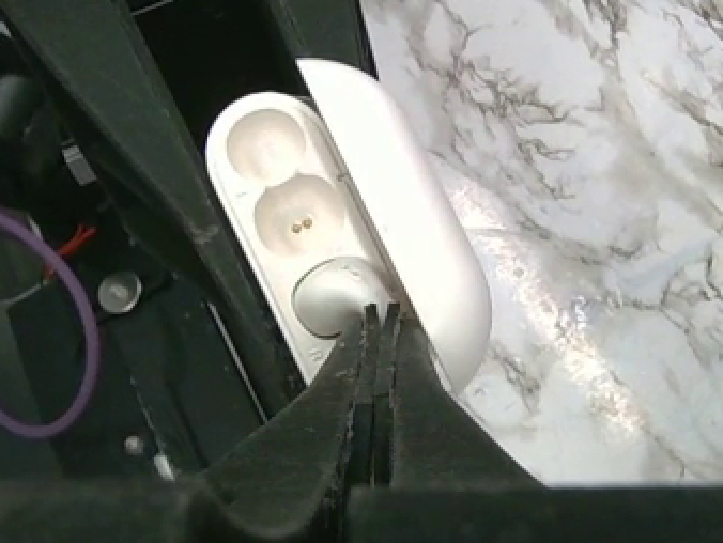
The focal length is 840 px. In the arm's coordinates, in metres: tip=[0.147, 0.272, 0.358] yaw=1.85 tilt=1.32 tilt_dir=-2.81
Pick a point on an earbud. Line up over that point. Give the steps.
Earbud: pixel (334, 293)
Spot straight below the gripper: (525, 526)
Offset right in the picture ≈ -0.008 m
Offset up in the picture ≈ 0.008 m
Picture right, in the arm's axes = (cos(yaw), sin(yaw)) = (cos(1.85), sin(1.85)) = (-0.276, 0.961)
Picture up, in the arm's axes = (-sin(yaw), cos(yaw)) = (-0.961, -0.276)
Move = offset right · picture right + offset up · picture up = -0.008 · (-0.276, 0.961) + 0.008 · (-0.961, -0.276) = (-0.005, -0.010) m
Goal = tip + move = (0.147, 0.272) + (-0.005, -0.010) = (0.142, 0.262) m
Distance to move = √((-0.005)² + (-0.010)²) = 0.011 m
Lined up to begin with (within 0.02 m)? 0.011 < 0.02, so yes
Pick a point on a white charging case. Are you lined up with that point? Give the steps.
White charging case: pixel (330, 182)
Spot straight below the gripper: (525, 526)
Offset right in the picture ≈ -0.009 m
Offset up in the picture ≈ 0.029 m
Picture right, in the arm's axes = (cos(yaw), sin(yaw)) = (cos(1.85), sin(1.85)) = (-0.276, 0.961)
Picture up, in the arm's axes = (-sin(yaw), cos(yaw)) = (-0.961, -0.276)
Move = offset right · picture right + offset up · picture up = -0.009 · (-0.276, 0.961) + 0.029 · (-0.961, -0.276) = (-0.025, -0.017) m
Goal = tip + move = (0.147, 0.272) + (-0.025, -0.017) = (0.122, 0.255) m
Distance to move = √((-0.025)² + (-0.017)²) = 0.030 m
Lined up (within 0.02 m)? 0.030 ≥ 0.02, so no
